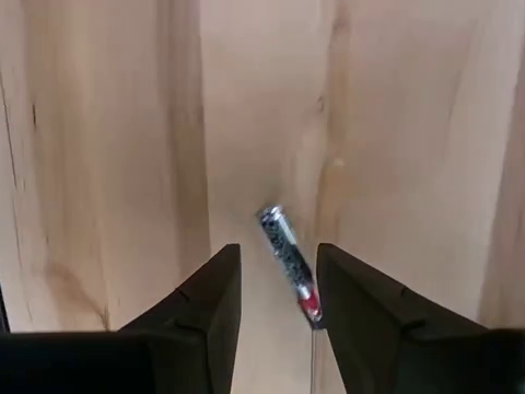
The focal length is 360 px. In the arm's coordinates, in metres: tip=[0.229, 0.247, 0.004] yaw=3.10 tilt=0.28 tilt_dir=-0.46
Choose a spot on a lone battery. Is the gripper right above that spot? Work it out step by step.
Lone battery: pixel (288, 263)
Going straight down, the gripper lands at: (289, 250)
Gap right in the image ≈ -0.001 m
Gap up in the image ≈ -0.005 m
Image right, in the arm's axes = (cos(yaw), sin(yaw)) = (cos(3.10), sin(3.10)) = (-0.999, 0.042)
Image up, in the arm's axes = (-sin(yaw), cos(yaw)) = (-0.042, -0.999)
Move = gap right × image right + gap up × image up = -0.001 × (-0.999, 0.042) + (-0.005) × (-0.042, -0.999) = (0.001, 0.005) m
Target = tip + move = (0.229, 0.247) + (0.001, 0.005) = (0.230, 0.252) m
Distance to move = √(0.001² + 0.005²) = 0.005 m
Lined up (within 0.02 m)? 0.005 < 0.02, so yes
